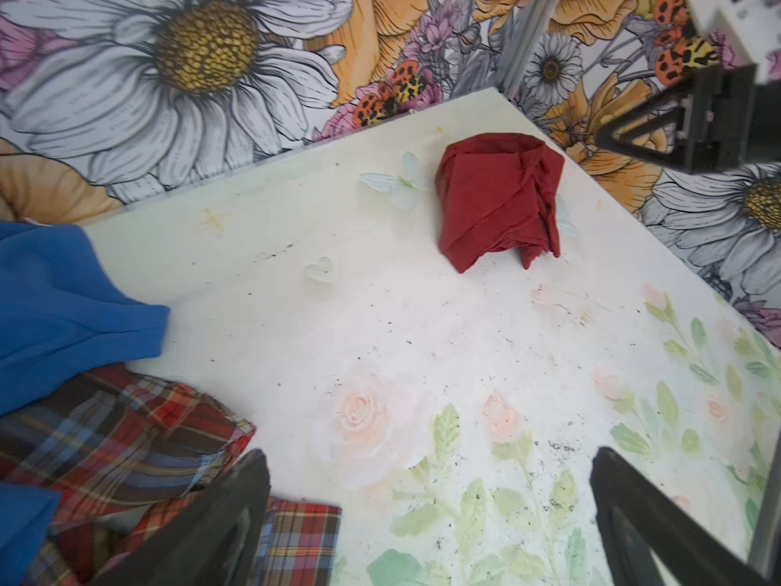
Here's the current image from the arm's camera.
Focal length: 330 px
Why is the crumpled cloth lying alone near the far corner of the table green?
It isn't green; it's red.
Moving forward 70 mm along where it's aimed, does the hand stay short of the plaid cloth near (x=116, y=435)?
yes
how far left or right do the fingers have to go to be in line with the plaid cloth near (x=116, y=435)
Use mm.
left by 240
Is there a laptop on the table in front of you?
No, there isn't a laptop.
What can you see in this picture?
A pale table with a floral pattern holds a crumpled red cloth, with blue and plaid cloths on the left, a black gripper at the upper right, and bold flower-patterned material behind the table.
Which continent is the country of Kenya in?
Africa.
